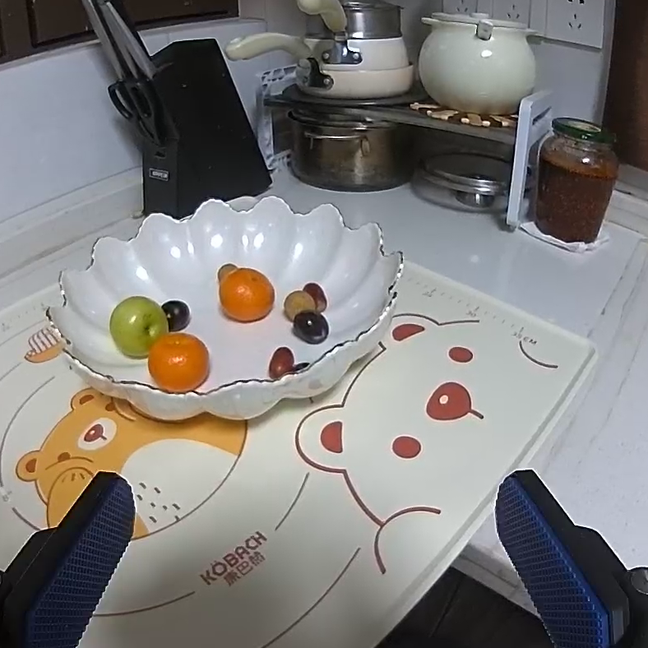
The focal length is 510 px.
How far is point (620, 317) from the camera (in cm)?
44.9
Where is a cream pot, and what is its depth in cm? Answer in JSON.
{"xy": [478, 63], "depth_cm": 53.6}
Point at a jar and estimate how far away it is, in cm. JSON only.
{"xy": [578, 160], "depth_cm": 51.2}
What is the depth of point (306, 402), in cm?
37.1
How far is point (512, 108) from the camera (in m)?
0.575
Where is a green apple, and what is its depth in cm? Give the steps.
Position in the image: (140, 320)
Endpoints: (117, 346), (156, 302)
Size in pixels = √((156 − 117)² + (346 − 302)²) = 59 px
Physical size ≈ 4.6 cm
Depth = focal length × physical size / size in pixels = 510 × 4.6 / 59 = 39.8 cm
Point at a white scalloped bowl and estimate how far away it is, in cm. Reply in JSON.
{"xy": [172, 261], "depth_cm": 48.6}
